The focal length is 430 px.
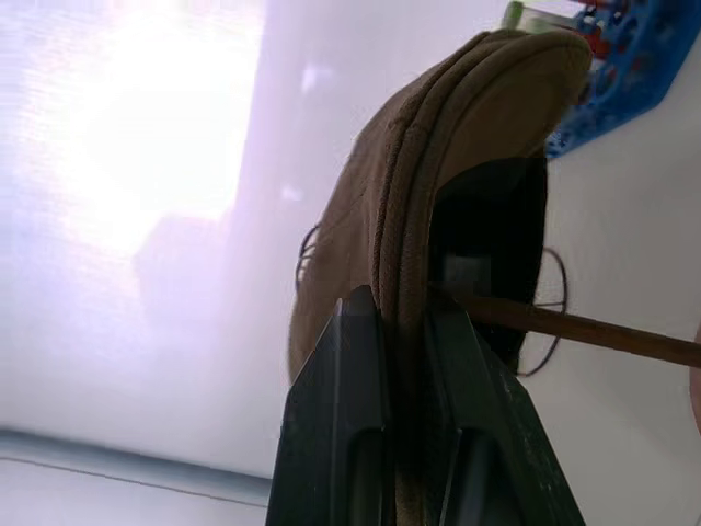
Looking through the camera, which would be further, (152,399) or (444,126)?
(152,399)

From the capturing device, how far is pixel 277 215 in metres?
0.765

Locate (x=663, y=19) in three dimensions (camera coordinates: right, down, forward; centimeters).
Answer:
(26.0, -20.5, 35.1)

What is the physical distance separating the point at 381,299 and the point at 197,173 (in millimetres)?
739

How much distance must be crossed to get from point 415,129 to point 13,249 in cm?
94.7

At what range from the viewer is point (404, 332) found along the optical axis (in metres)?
0.076

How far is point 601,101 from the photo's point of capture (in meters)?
0.407

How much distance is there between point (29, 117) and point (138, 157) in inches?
7.53

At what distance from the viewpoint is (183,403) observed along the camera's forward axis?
86.9 cm

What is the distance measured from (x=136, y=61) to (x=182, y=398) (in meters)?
0.624

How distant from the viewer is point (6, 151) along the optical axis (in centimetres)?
73.6

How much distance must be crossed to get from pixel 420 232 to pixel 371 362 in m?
0.025

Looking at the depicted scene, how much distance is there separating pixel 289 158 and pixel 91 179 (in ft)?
1.154

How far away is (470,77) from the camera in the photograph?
0.086 m

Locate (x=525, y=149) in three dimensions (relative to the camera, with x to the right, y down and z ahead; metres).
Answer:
(0.055, -0.037, 0.135)

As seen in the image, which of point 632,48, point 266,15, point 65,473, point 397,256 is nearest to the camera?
point 397,256

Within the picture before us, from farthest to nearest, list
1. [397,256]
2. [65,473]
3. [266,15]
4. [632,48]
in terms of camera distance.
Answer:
[65,473] > [266,15] > [632,48] > [397,256]

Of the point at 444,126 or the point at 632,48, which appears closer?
the point at 444,126

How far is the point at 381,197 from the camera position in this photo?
0.258 ft

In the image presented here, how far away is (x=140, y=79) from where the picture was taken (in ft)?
2.300

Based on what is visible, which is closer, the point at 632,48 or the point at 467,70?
the point at 467,70

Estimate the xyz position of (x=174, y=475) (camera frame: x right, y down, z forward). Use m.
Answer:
(-0.368, 0.439, 0.899)

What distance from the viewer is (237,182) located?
2.454ft
